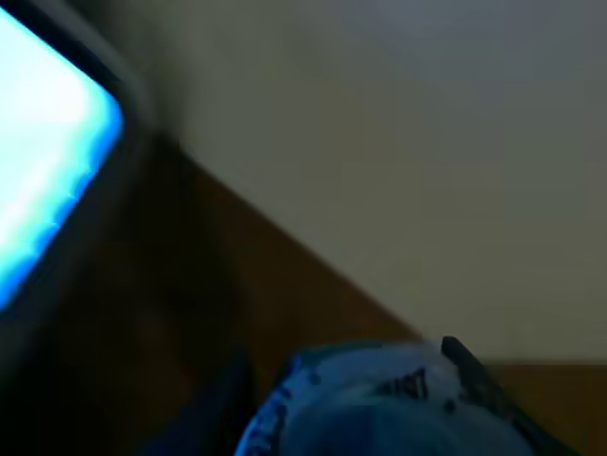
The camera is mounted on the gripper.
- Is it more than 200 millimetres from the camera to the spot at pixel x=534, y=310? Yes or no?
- Yes.
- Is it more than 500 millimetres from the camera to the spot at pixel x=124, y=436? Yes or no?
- No.
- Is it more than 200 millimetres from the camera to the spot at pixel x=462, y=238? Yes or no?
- Yes.
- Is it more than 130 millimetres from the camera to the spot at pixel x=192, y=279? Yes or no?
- Yes.
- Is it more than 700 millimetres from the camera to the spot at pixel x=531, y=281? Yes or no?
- No.
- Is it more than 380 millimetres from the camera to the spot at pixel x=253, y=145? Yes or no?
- No.
